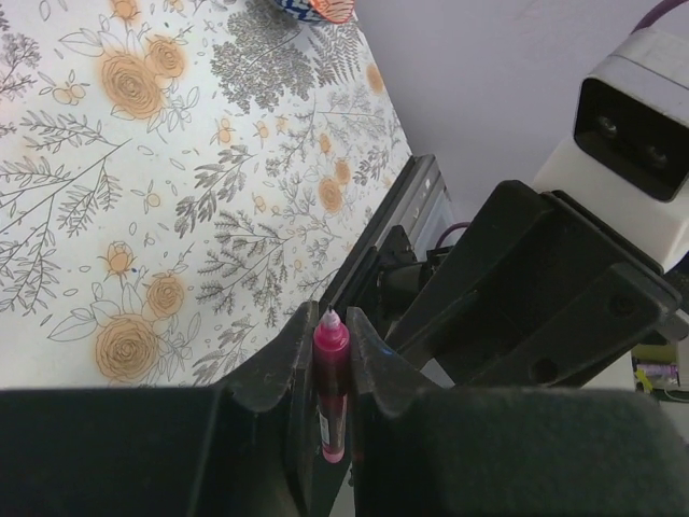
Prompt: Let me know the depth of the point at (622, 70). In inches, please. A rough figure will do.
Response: The depth is 5 in.

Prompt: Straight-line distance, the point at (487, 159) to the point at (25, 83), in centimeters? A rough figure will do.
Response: My estimate is 59 cm.

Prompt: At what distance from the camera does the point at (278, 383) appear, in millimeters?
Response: 79 mm, roughly.

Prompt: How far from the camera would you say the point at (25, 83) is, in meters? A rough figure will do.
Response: Estimated at 0.23 m.

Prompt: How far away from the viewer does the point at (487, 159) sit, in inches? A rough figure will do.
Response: I'd estimate 26 in.

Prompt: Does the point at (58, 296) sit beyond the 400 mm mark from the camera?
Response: No.

